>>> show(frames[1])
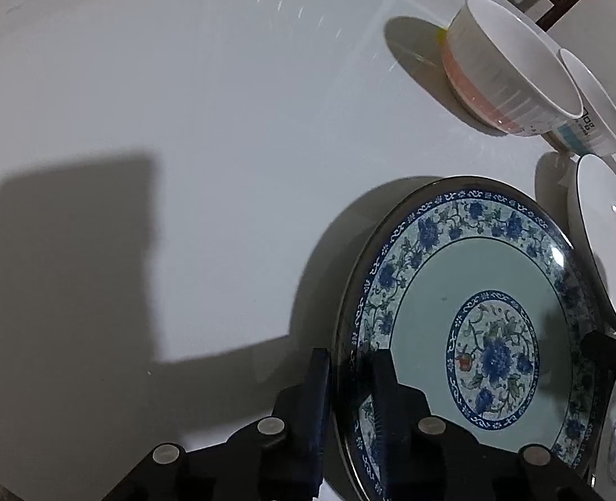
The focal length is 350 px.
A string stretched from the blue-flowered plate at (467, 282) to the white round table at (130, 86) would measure 7.7in.
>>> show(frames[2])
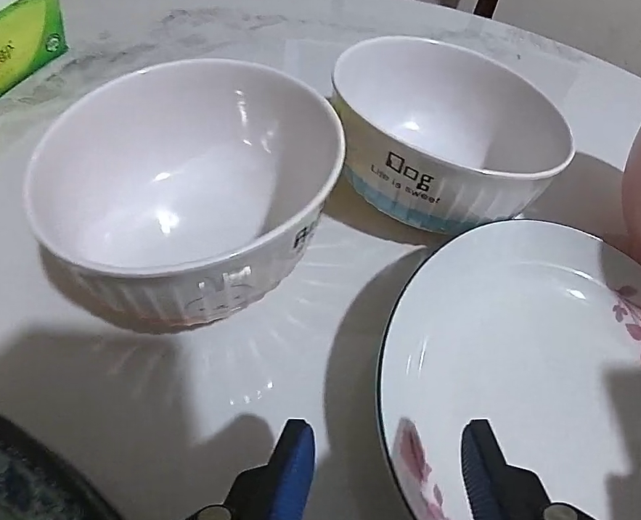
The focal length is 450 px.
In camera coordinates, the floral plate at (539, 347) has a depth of 6.7in.
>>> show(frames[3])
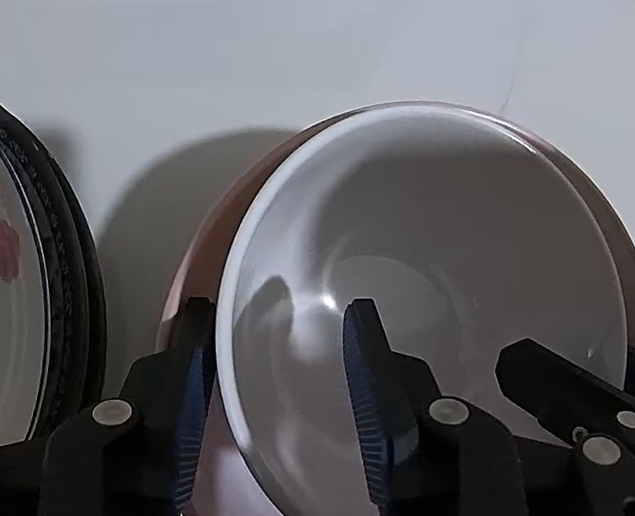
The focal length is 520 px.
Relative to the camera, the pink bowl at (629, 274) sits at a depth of 5.7in.
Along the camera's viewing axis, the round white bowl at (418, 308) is 7.1in out.
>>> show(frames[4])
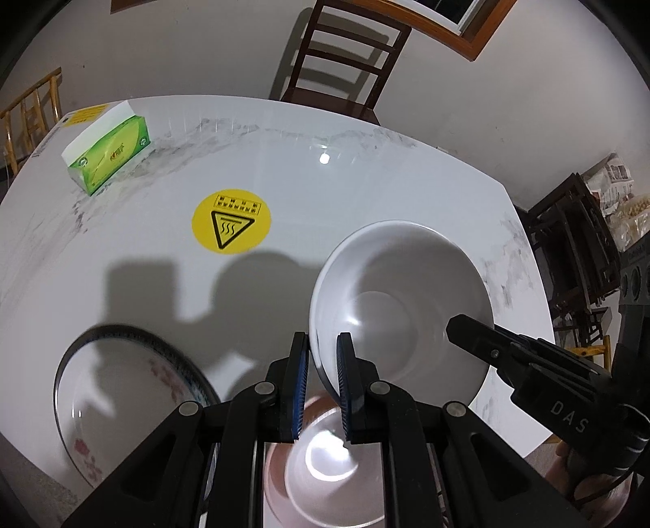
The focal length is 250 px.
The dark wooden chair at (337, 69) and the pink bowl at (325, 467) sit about 46.2in from each other.
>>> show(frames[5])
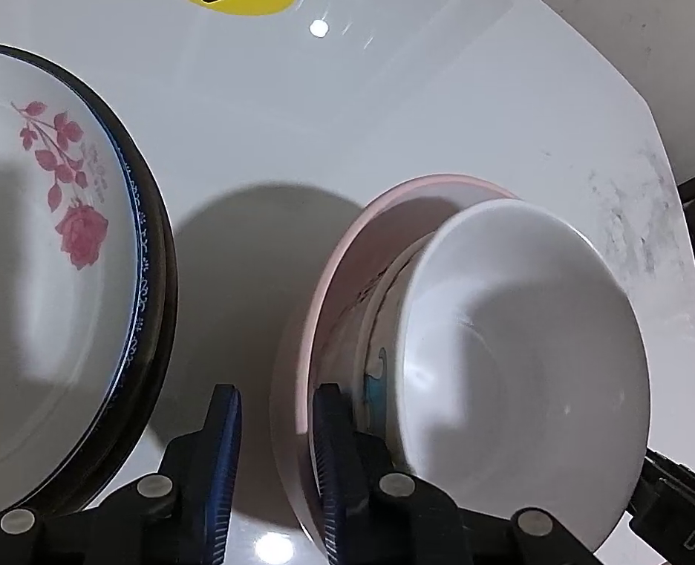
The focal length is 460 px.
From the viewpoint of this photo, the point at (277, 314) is 7.6in away.
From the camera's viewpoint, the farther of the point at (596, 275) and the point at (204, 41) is the point at (204, 41).
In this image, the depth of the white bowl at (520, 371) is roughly 6.9in.
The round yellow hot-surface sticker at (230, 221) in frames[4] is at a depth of 11.1in.
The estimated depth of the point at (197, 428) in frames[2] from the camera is 5.8in.
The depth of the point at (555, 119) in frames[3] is 10.0in.
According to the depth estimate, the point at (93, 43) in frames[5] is 7.2in from the camera.
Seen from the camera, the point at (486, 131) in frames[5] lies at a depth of 12.5in.
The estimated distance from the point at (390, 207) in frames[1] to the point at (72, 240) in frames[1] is 5.7in.
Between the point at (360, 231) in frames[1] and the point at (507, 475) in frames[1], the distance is 4.6in.
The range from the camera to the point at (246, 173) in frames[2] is 7.9in.
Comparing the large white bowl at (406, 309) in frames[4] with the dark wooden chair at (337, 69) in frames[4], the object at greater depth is the dark wooden chair.
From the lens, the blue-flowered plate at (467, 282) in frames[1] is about 6.1in away.
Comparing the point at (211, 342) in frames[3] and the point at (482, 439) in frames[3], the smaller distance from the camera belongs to the point at (482, 439) in frames[3].
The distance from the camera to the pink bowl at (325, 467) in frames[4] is 7.1in.
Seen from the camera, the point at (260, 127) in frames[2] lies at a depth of 7.5in.
